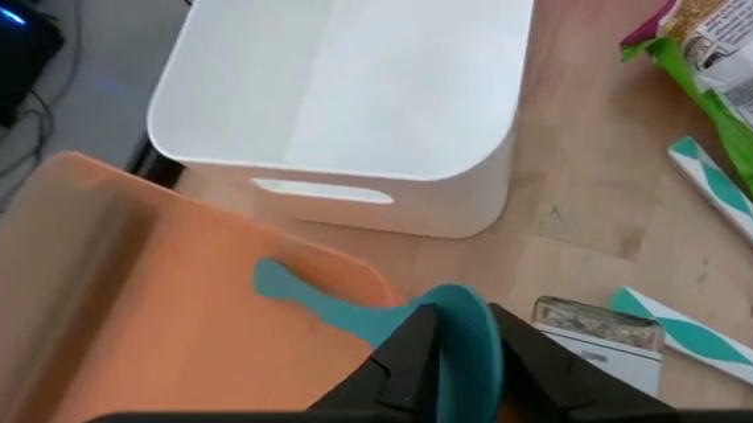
To avoid a collision with the ramen packet at pixel (745,50), should the gripper sidestep left or right?
Answer: Left
With respect to the image's vertical axis, is the ramen packet at pixel (745,50) displaced down or up from the teal spoon at pixel (469,336)?
Answer: Up
Quick one: is the teal spoon at pixel (469,336) farther from the lens than the ramen packet at pixel (745,50), or closer?
Answer: Closer
In the wrist camera image, does the ramen packet at pixel (745,50) need to be moved right or left to be at the teal spoon at pixel (469,336)?
Answer: Left
